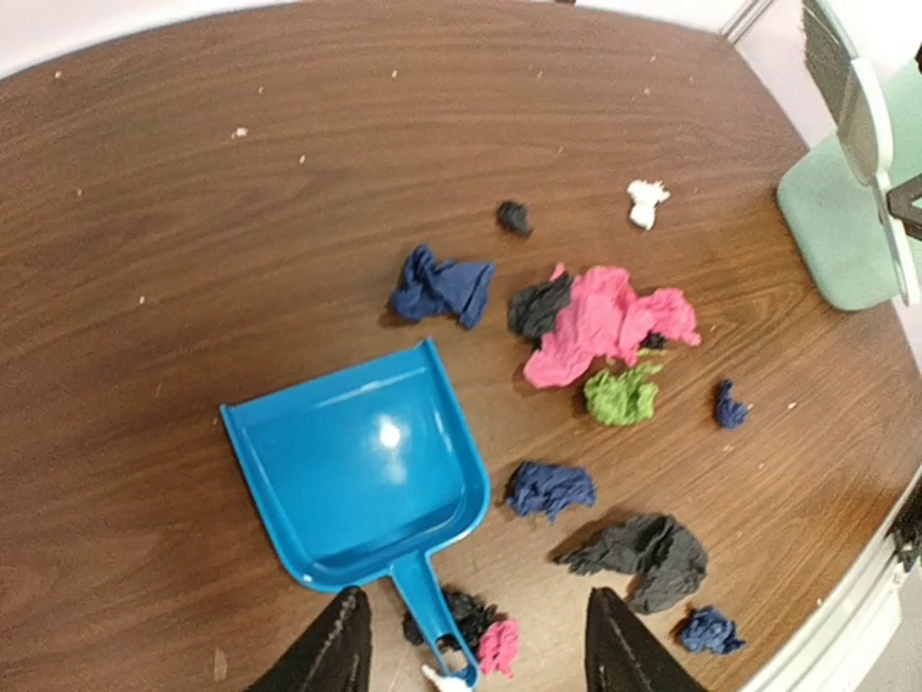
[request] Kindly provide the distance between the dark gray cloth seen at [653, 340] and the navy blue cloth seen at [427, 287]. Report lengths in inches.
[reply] Roughly 6.4 inches in a straight line.
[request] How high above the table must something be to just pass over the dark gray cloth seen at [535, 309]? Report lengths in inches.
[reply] Its top is 1.1 inches up.
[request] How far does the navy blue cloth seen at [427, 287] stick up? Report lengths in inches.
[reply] It's 1.1 inches tall.
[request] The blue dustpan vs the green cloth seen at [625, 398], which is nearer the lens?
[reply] Closer: the blue dustpan
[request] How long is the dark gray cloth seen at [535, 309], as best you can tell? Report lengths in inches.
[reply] It measures roughly 1.6 inches.
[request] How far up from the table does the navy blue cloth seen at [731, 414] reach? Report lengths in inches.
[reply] It stands 0.7 inches high.
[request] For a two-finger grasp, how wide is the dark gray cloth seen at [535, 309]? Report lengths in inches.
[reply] That'd be about 1.1 inches.
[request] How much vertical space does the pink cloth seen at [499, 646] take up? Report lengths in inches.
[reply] It's 0.7 inches tall.
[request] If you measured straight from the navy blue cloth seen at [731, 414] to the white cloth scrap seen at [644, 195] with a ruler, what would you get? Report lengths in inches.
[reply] ~7.8 inches
